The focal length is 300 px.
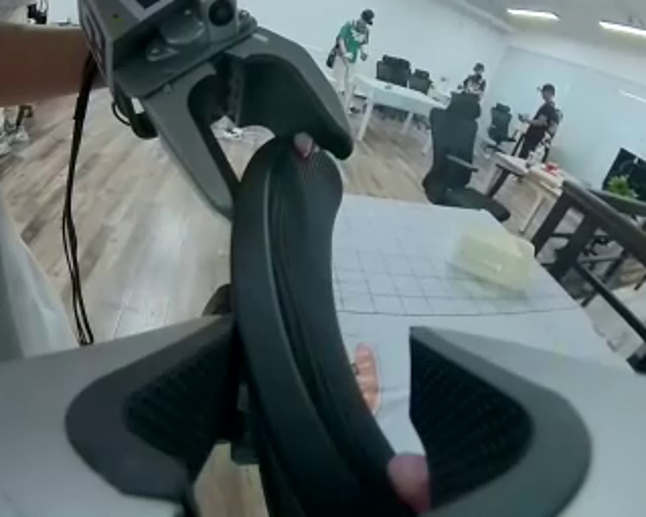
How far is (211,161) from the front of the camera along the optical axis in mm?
147

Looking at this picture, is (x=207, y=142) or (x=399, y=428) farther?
(x=399, y=428)

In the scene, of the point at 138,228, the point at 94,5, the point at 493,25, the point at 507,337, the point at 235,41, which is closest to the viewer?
the point at 94,5

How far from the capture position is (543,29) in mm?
3895

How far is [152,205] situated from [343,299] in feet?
5.216

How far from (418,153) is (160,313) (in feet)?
12.305

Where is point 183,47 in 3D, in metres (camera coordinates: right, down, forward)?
(-0.088, -0.123, 0.146)

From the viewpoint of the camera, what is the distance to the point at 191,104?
0.154 metres

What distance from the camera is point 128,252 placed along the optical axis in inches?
56.41

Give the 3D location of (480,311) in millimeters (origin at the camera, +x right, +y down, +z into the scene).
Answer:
(373, 139, 704)

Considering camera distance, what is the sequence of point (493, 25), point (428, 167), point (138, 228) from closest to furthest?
point (138, 228) < point (428, 167) < point (493, 25)

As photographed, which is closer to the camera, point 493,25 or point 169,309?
point 169,309

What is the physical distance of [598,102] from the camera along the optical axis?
3.401m

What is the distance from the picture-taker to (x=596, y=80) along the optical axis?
10.957ft

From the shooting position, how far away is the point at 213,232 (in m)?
1.737

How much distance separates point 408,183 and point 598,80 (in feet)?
13.230

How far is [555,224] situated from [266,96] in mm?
1287

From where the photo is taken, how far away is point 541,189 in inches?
72.85

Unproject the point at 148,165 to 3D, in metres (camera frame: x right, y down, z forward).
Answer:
(-1.305, -0.634, 2.020)

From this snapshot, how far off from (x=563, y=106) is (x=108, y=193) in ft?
20.812

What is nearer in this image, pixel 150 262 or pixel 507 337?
pixel 507 337

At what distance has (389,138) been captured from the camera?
4.079m

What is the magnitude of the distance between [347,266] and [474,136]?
1.934m
